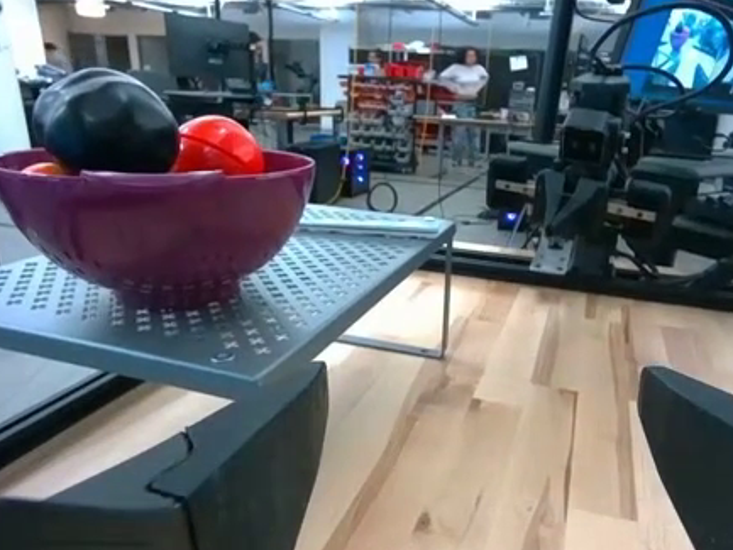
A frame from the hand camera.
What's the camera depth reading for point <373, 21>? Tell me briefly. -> Estimated at 140.4 in.
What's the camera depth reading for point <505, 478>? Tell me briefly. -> Estimated at 11.8 in.
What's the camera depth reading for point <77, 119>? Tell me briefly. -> Estimated at 10.2 in.
